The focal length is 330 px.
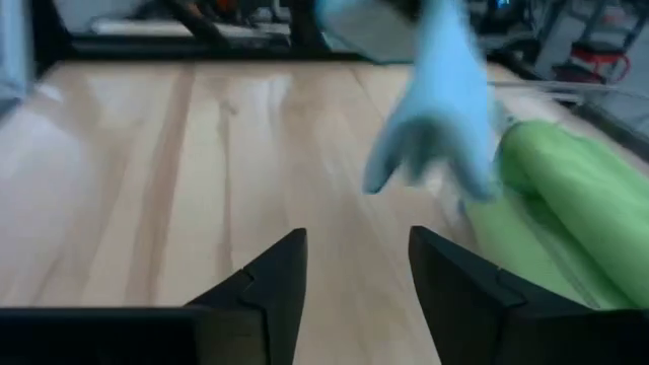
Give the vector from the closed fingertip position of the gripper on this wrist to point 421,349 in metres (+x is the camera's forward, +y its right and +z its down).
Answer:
(0.096, 0.050, 0.085)

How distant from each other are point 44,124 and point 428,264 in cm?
42.5

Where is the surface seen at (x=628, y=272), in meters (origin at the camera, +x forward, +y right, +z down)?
(0.177, 0.164, 0.048)

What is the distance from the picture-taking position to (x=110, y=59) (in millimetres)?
471

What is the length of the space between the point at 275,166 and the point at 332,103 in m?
0.15

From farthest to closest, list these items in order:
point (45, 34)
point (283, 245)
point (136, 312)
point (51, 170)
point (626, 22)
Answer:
point (626, 22) > point (45, 34) > point (51, 170) > point (283, 245) > point (136, 312)

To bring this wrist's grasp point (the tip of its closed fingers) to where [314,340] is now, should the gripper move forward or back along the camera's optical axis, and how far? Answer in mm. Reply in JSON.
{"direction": "forward", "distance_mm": 94}

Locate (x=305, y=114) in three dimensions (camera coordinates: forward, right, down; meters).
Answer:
(0.411, -0.025, -0.087)

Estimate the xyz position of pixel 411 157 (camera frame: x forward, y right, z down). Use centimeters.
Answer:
(17.6, 4.6, -1.4)

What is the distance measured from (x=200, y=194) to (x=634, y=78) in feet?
13.26

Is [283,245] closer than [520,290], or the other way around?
[520,290]

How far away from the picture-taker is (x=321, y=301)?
0.734ft

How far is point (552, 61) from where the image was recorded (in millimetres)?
2908

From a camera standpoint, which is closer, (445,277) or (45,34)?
(445,277)

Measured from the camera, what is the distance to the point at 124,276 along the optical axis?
22.4 cm

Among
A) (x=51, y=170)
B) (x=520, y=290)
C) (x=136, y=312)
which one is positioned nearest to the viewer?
(x=136, y=312)

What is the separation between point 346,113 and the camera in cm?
42.3

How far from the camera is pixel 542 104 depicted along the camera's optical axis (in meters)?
0.50

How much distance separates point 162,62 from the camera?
0.49 metres

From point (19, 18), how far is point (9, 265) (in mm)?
336

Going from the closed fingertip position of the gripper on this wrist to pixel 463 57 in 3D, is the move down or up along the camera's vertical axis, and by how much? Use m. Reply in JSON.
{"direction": "up", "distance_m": 0.088}

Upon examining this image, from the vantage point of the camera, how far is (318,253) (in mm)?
253

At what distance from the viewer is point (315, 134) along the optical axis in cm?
37.9

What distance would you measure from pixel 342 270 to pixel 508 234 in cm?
11.8

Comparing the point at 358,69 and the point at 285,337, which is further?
the point at 358,69

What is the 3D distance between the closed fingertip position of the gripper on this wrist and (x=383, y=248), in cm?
16.1

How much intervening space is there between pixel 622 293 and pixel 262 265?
0.701 ft
